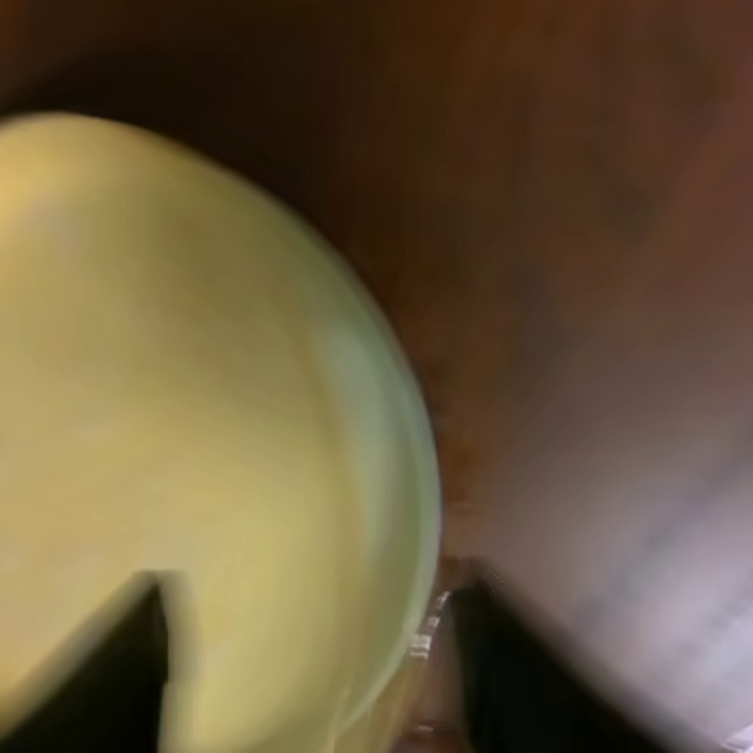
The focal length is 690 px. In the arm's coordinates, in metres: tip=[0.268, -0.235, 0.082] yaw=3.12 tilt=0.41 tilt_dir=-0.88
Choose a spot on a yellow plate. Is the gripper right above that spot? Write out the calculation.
Yellow plate: pixel (90, 392)
Spot straight below the gripper: (387, 463)
Error right in the image ~ -0.086 m
Error up in the image ~ 0.014 m
Image right, in the arm's axes = (cos(yaw), sin(yaw)) = (cos(3.12), sin(3.12)) = (-1.000, 0.022)
Image up, in the arm's axes = (-sin(yaw), cos(yaw)) = (-0.022, -1.000)
Move = error right * image right + error up * image up = -0.086 * (-1.000, 0.022) + 0.014 * (-0.022, -1.000) = (0.086, -0.016) m
Target = tip + move = (0.268, -0.235) + (0.086, -0.016) = (0.354, -0.251) m
Length of the move = sqrt(0.086**2 + (-0.016)**2) = 0.087 m
Lined up (within 0.02 m)? 0.087 >= 0.02, so no
